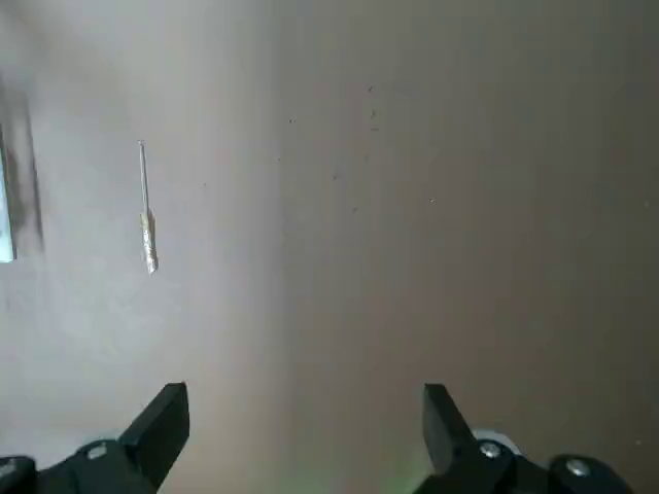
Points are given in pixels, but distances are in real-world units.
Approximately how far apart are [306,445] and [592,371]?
1.542 ft

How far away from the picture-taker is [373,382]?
0.632 meters

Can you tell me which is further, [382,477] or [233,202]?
[382,477]

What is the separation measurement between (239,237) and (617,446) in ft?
2.252

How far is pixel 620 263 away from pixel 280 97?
1.831 feet

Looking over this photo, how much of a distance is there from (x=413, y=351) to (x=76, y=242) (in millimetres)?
546

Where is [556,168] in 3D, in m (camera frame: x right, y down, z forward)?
(0.325, -0.116, 0.571)

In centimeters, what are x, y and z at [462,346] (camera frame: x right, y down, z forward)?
(20.5, 15.2, 61.8)

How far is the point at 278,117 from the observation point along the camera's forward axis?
0.569 m

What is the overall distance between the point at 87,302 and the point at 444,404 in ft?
2.144

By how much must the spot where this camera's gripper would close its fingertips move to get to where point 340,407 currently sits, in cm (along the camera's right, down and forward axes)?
(2.4, 20.1, 48.5)

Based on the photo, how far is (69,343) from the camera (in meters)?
0.635

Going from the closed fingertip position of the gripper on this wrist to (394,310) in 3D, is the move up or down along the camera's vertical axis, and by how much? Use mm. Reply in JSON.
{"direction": "down", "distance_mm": 40}

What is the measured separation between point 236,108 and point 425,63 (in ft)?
0.899

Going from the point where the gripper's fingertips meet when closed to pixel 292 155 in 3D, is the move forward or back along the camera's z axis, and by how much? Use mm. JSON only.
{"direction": "forward", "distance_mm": 422}

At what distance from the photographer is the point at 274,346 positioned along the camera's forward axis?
62.7 cm

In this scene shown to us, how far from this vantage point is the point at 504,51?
0.547 metres

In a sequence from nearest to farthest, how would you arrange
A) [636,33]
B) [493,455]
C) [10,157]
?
1. [493,455]
2. [636,33]
3. [10,157]

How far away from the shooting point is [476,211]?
58.4 centimetres

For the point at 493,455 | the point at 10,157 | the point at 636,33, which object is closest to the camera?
the point at 493,455

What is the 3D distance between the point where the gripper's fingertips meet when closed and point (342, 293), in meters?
0.455

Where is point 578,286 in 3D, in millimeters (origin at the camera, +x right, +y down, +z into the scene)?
(374, 57, 598)

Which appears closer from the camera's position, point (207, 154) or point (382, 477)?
point (207, 154)

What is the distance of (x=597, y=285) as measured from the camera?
0.597 m

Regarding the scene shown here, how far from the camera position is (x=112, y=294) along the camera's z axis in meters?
0.620

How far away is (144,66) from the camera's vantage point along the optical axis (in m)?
0.563

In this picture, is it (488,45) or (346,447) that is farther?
(346,447)
